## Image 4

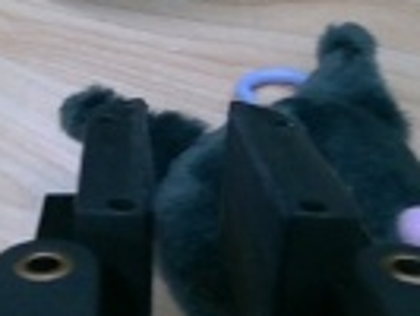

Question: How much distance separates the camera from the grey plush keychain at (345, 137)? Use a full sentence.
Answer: From the lens, the grey plush keychain at (345, 137) is about 17.0 centimetres away.

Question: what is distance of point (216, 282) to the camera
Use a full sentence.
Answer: The range from the camera to point (216, 282) is 15.5 centimetres.

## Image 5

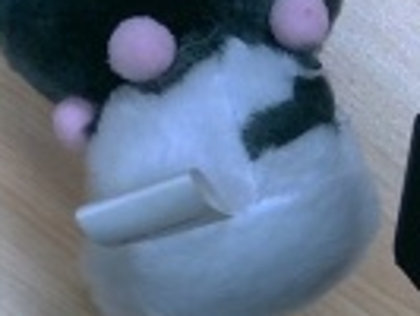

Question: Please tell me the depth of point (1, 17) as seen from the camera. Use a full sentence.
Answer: Measured from the camera, point (1, 17) is 11.8 centimetres away.

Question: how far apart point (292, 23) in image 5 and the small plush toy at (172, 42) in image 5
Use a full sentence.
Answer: Taking depth into account, point (292, 23) in image 5 and the small plush toy at (172, 42) in image 5 are 2.0 centimetres apart.

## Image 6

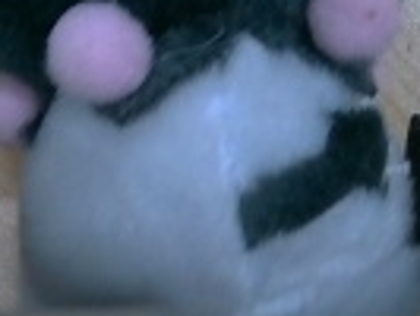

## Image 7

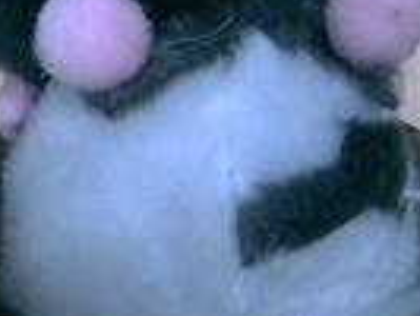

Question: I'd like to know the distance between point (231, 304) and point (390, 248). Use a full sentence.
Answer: In the real scene, point (231, 304) and point (390, 248) are separated by 2.0 centimetres, point to point.

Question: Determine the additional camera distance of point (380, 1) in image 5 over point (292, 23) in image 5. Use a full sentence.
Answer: The extra depth of point (380, 1) in image 5 over point (292, 23) in image 5 is 5.1 centimetres.

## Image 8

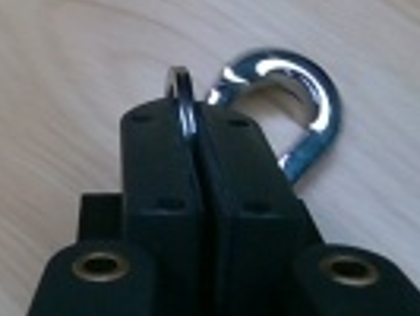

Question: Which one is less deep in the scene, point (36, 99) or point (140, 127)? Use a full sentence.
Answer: When point (36, 99) and point (140, 127) are compared by distance to the camera, the closer is point (140, 127).

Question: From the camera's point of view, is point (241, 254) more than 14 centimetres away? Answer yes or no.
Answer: No

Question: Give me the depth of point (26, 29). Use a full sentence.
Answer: From the viewpoint of this photo, point (26, 29) is 14.0 centimetres away.

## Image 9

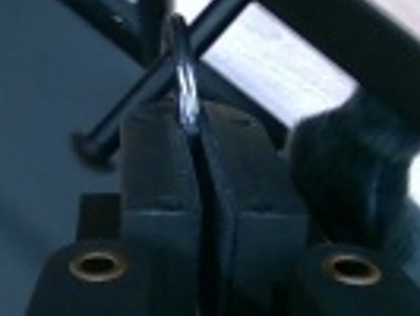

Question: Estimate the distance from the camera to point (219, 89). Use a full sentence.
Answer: The picture puts point (219, 89) at a depth of 29.0 centimetres.

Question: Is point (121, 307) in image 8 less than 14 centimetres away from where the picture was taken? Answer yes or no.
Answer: Yes

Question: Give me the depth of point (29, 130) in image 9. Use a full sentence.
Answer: The depth of point (29, 130) in image 9 is 28.7 centimetres.

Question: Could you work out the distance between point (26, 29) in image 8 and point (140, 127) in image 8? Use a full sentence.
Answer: The Euclidean distance from point (26, 29) in image 8 to point (140, 127) in image 8 measures 5.5 centimetres.

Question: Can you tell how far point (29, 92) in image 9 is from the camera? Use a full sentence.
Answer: Relative to the camera, point (29, 92) in image 9 sits at a depth of 28.9 centimetres.

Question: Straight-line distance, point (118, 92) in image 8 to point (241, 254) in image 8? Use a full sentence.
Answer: A straight line from point (118, 92) in image 8 to point (241, 254) in image 8 would be 6.3 centimetres long.

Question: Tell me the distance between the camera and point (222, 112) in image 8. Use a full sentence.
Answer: From the look of it, point (222, 112) in image 8 is 10.2 centimetres from the camera.

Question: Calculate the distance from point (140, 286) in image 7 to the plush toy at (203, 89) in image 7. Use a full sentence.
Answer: Measured point to point, point (140, 286) in image 7 and the plush toy at (203, 89) in image 7 are 2.2 centimetres apart.

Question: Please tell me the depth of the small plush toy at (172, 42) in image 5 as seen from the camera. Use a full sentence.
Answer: The camera sees the small plush toy at (172, 42) in image 5 at a depth of 10.9 centimetres.

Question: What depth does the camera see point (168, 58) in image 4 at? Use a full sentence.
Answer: The distance from the camera to point (168, 58) in image 4 is 24.6 centimetres.

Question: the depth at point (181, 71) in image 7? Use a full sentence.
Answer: The picture puts point (181, 71) in image 7 at a depth of 6.9 centimetres.

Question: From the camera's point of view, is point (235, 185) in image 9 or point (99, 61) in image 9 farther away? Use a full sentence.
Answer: Comparing point (235, 185) in image 9 and point (99, 61) in image 9, the more distant object is point (99, 61) in image 9.

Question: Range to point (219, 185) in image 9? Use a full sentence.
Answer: Seen from the camera, point (219, 185) in image 9 lies at a depth of 8.6 centimetres.

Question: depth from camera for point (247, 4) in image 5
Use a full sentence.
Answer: The scene depth at point (247, 4) in image 5 is 11.2 centimetres.

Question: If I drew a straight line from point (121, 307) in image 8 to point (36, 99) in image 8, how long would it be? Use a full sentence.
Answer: Measured in 3D, the distance from point (121, 307) in image 8 to point (36, 99) in image 8 is 7.5 centimetres.

